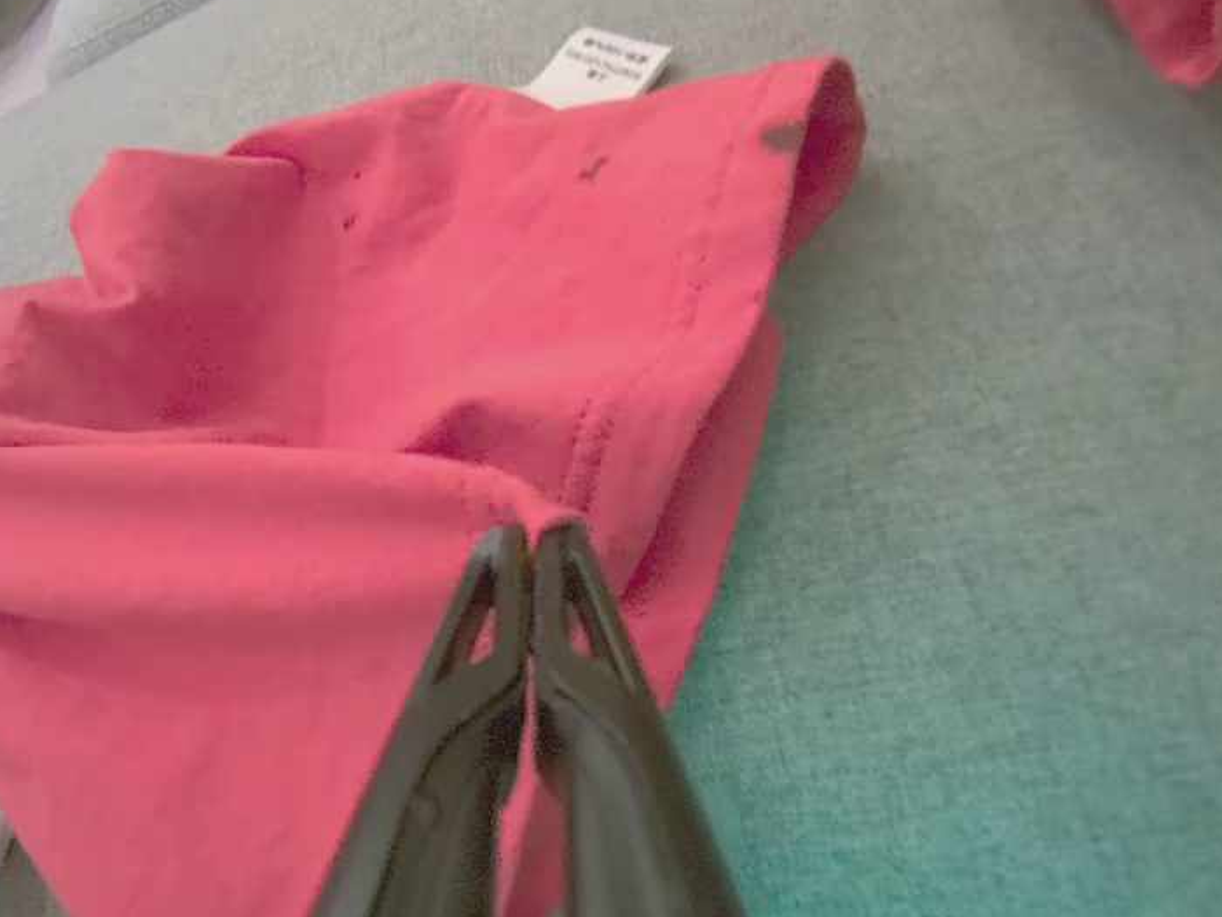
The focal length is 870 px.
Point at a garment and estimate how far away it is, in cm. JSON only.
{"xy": [124, 507], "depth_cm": 14.3}
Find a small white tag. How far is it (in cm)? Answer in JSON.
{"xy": [606, 67], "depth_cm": 20.9}
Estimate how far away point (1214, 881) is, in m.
0.098
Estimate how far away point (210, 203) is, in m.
0.178
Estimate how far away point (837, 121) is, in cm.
15.7
